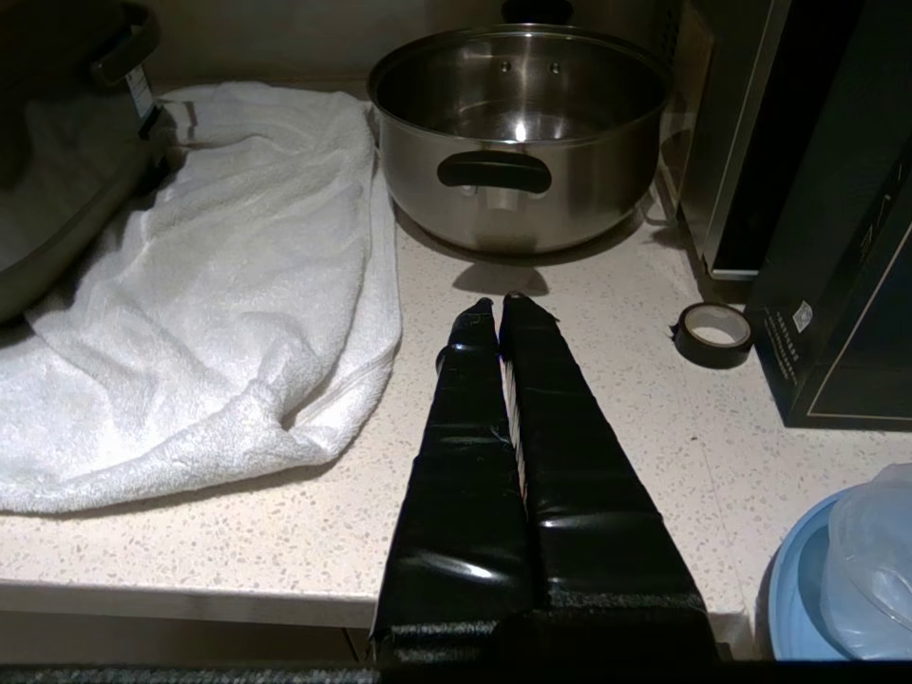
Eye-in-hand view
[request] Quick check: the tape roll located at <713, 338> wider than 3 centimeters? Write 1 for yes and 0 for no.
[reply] 1
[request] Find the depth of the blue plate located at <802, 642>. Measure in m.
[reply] 0.284 meters.
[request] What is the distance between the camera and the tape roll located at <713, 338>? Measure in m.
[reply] 0.441 meters.
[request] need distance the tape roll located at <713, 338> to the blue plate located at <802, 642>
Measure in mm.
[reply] 215 millimeters.
